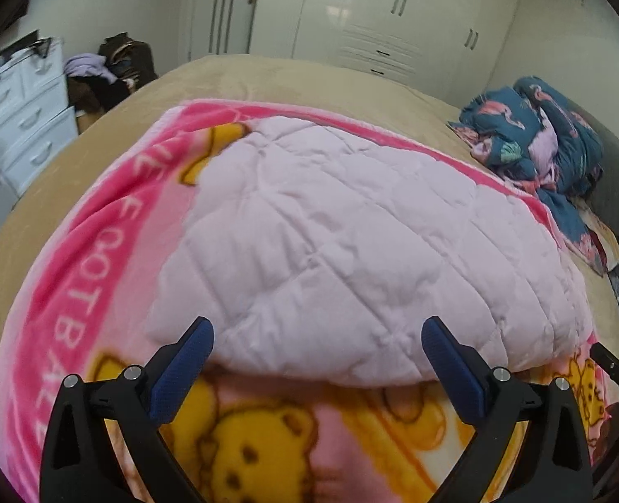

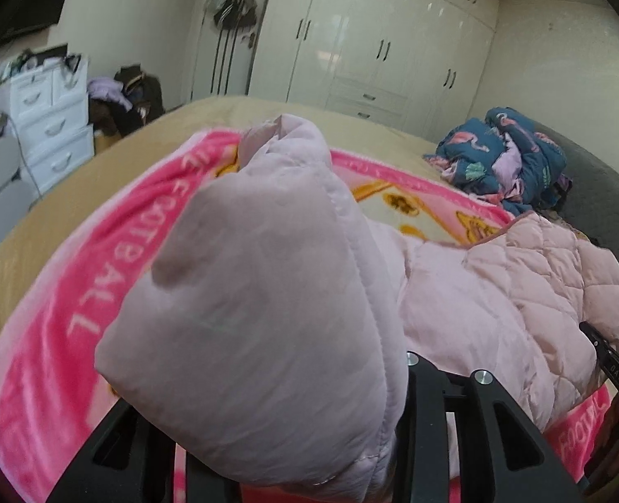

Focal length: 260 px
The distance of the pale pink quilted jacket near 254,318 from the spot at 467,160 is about 107.4cm.
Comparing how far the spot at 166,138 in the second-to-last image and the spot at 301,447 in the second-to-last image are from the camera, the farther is the spot at 166,138 in the second-to-last image.
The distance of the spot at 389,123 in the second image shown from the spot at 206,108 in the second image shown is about 209.0cm.
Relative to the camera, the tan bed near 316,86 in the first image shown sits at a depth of 78.4cm.
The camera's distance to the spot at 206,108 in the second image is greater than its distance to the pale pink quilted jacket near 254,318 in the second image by 90.3cm.
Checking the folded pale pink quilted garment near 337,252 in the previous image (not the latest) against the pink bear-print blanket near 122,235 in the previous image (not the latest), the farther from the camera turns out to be the pink bear-print blanket.
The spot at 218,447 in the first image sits 14.5cm from the camera.
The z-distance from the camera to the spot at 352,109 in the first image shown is 68.1cm.
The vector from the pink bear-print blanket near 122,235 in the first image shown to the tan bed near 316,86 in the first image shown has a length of 83.0cm.
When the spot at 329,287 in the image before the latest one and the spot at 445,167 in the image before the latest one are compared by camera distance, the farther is the spot at 445,167 in the image before the latest one.
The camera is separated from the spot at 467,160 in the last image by 82.9cm.
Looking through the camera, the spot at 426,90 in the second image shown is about 211.6cm away.
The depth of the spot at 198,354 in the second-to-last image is 9.5cm.
